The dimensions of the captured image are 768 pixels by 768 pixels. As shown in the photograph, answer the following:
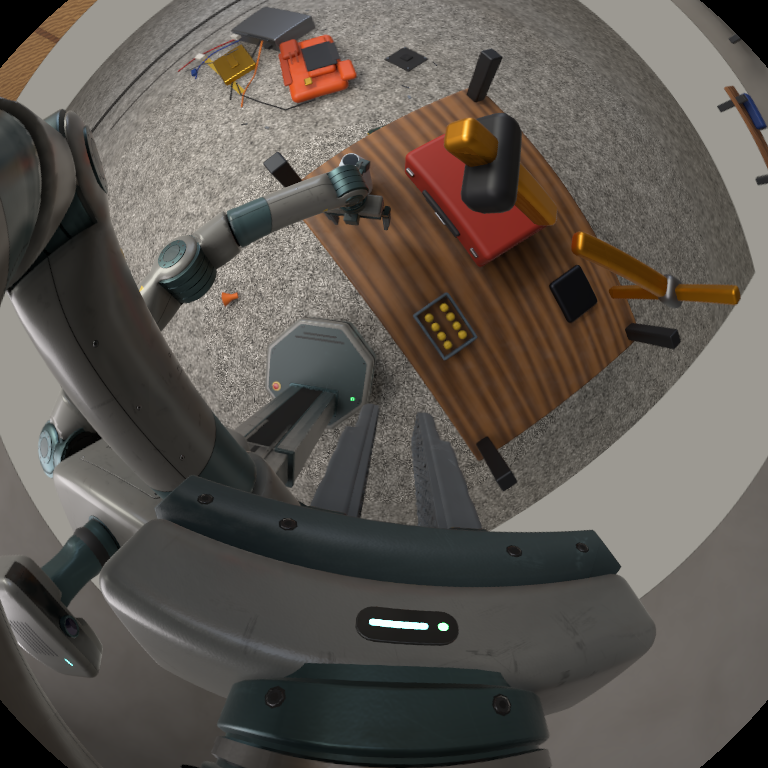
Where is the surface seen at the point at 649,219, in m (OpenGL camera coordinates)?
(1.947, 1.206, -1.338)

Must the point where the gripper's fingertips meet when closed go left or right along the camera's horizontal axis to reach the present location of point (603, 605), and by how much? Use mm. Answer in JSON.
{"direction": "right", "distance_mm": 43}

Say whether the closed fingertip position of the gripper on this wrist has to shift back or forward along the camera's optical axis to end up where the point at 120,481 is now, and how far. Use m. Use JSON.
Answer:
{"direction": "forward", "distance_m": 0.060}

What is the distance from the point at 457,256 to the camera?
0.807 metres

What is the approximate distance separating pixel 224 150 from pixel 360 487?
7.554 ft

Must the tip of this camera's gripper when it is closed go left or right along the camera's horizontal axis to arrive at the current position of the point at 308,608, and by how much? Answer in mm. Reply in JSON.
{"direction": "left", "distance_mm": 22}

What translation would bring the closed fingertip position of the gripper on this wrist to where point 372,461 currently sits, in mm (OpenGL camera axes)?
(-80, -460, -1636)

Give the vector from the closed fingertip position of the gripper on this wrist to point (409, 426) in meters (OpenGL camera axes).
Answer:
(0.144, -0.226, -1.569)

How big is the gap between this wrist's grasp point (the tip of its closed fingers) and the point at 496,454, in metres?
0.710

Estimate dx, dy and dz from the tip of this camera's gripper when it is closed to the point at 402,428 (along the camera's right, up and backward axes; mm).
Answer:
(103, -239, -1574)

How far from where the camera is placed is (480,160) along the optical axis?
230mm

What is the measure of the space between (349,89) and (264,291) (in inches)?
58.26

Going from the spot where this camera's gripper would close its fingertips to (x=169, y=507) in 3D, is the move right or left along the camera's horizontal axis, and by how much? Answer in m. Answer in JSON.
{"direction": "left", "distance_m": 0.062}

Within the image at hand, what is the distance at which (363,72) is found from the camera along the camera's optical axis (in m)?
1.211

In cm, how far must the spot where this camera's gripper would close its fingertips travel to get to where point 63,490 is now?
48.9

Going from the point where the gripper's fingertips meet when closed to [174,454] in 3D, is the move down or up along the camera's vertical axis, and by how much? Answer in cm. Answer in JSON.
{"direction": "down", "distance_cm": 2.4}

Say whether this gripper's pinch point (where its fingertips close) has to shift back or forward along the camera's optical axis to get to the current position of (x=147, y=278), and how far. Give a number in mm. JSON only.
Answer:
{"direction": "forward", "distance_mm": 163}

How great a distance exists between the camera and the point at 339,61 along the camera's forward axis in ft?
3.681

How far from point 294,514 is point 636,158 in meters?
2.848

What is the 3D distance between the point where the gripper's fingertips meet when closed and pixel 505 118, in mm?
332
